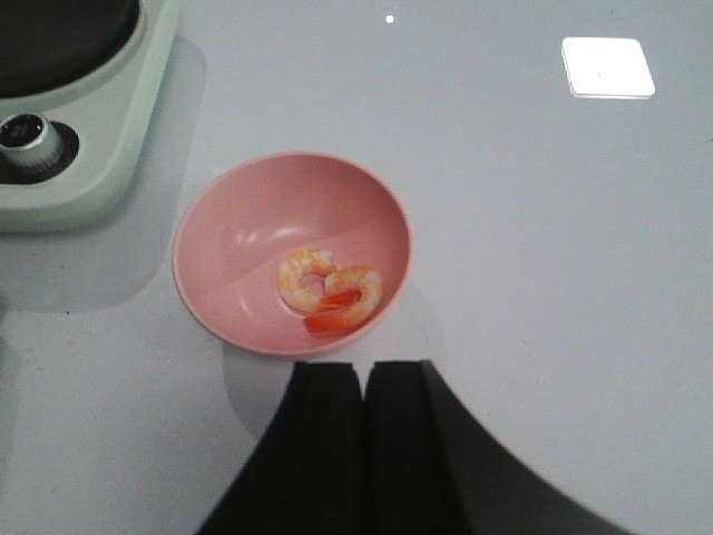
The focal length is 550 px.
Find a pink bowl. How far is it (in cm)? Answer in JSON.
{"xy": [279, 205], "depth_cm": 35.7}
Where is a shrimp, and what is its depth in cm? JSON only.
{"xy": [352, 281], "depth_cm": 34.2}
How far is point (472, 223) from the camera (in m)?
0.39
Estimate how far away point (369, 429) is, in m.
0.09
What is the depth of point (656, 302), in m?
0.36
